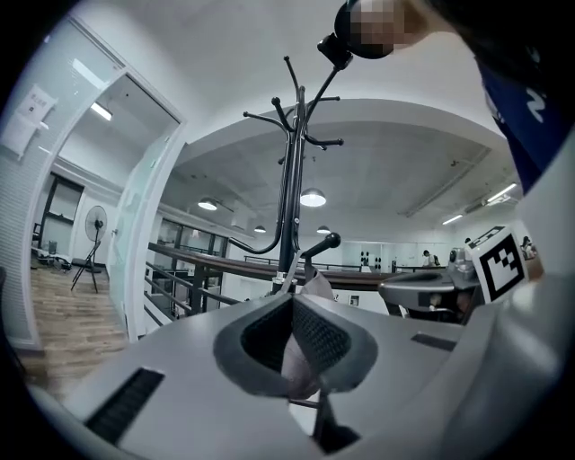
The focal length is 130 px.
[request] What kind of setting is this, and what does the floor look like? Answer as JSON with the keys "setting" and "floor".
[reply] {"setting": "indoor office-like space", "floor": "wood-look planks"}
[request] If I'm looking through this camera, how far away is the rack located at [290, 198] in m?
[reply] Estimated at 0.30 m.
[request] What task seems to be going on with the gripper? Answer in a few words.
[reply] Handling something at a coat rack
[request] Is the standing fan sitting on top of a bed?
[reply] No, the fan is standing on the floor.
